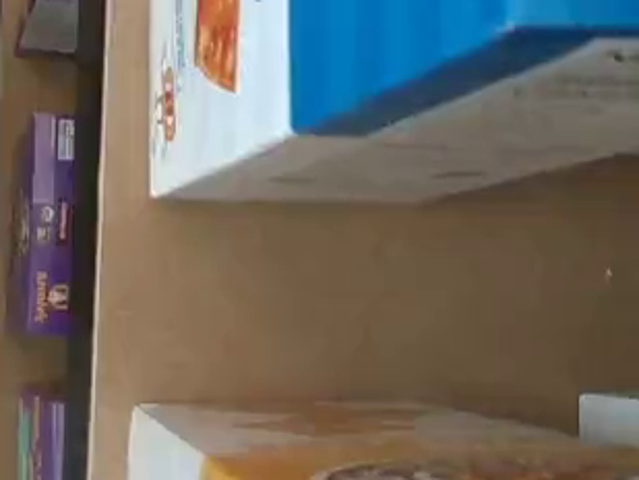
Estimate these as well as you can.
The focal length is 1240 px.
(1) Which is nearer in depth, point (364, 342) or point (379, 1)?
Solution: Should be point (379, 1).
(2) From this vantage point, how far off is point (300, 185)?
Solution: Roughly 285 mm.
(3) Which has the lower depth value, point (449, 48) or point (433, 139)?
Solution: Point (449, 48) is in front.
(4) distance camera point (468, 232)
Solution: It's about 350 mm away.
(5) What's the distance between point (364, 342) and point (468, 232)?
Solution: About 43 mm apart.
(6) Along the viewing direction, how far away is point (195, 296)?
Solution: Maybe 327 mm.
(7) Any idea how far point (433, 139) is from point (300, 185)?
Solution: That's roughly 77 mm.
